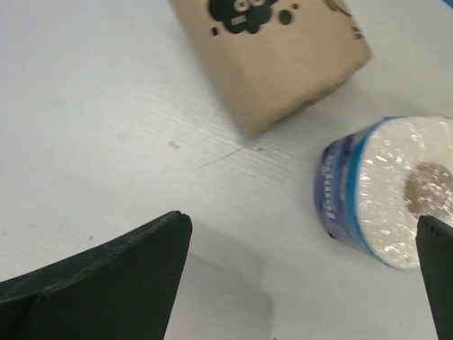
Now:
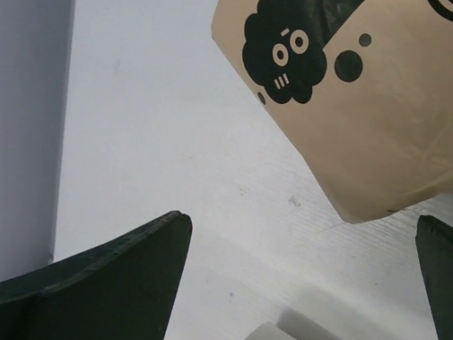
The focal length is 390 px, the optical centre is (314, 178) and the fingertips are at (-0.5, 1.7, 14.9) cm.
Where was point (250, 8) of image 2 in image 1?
out of view
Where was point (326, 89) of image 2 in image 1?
[268, 27]
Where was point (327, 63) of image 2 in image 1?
[272, 13]
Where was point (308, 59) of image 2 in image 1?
[261, 9]
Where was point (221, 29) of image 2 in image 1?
out of view
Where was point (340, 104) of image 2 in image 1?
[276, 36]
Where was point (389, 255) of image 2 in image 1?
[249, 184]
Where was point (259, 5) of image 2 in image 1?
out of view
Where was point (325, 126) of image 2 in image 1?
[264, 47]
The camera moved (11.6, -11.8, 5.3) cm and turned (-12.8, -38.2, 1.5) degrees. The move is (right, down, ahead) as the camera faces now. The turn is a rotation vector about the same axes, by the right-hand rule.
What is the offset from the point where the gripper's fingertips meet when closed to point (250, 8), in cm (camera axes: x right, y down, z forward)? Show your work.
Match in image 1: out of view, so can't triangulate
Depth ≈ 14.3 cm
Right of the camera = (x - centre x) × depth / focal length = (250 - 314) × 14.3 / 390 = -2.3 cm
Down from the camera = (y - centre y) × depth / focal length = (8 - 178) × 14.3 / 390 = -6.2 cm
From the fingertips = (right, down, depth) - fingertips = (-2.3, -6.2, 14.3) - (-0.5, 1.7, 14.9) = (-1.8, -7.9, -0.6) cm
Would the fingertips close on that exact spot? no
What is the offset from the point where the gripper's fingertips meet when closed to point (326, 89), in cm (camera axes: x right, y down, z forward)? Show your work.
Match in image 1: (268, 27)
Lens distortion: small
Corrected for the turn = (268, 27) rotated by (12.8, 38.2, -1.5) degrees = (561, -129)
Shift in x = 561 - 326 = 235 px
Pixels from centre = 561 - 314 = 247 px
Depth = (focal length × move right - pixels from centre × move ahead) / shift = (390 × 11.6 - 247 × 5.3) / 235 = (4524 - 1309.1) / 235 = 3214.9 / 235 = 13.7 cm
Right of the camera = (x - centre x) × depth / focal length = (326 - 314) × 13.7 / 390 = 0.4 cm
Down from the camera = (y - centre y) × depth / focal length = (89 - 178) × 13.7 / 390 = -3.1 cm
From the fingertips = (right, down, depth) - fingertips = (0.4, -3.1, 13.7) - (-0.5, 1.7, 14.9) = (0.9, -4.8, -1.2) cm
Would the fingertips close on that exact spot? no
